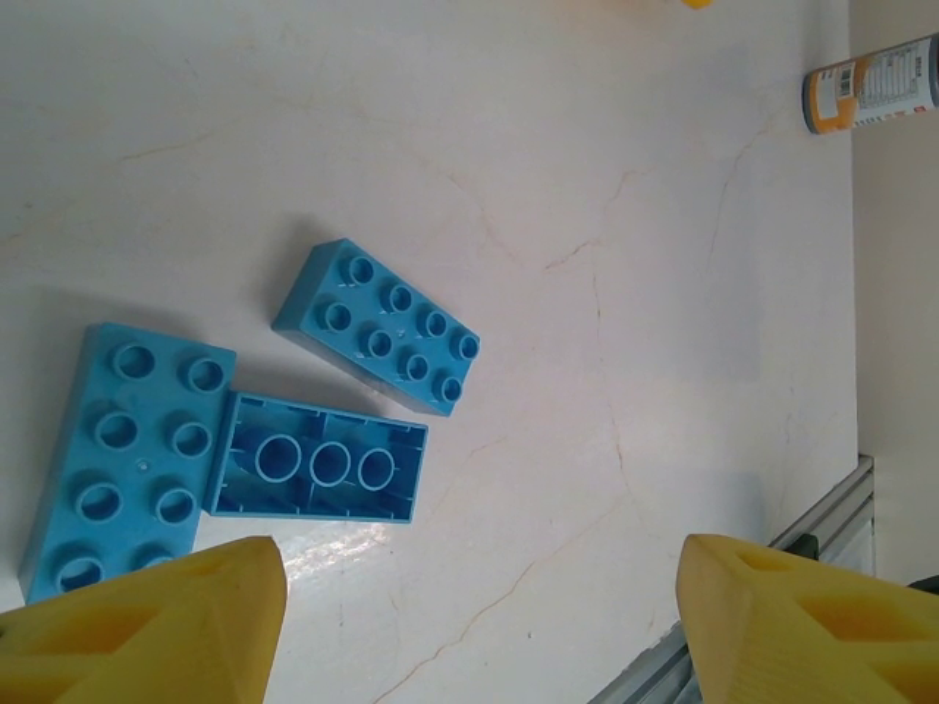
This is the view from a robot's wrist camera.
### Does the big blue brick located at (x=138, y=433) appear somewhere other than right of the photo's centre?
yes

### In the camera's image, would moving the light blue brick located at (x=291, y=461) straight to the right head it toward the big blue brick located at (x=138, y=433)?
no

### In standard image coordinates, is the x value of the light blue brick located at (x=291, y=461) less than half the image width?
yes

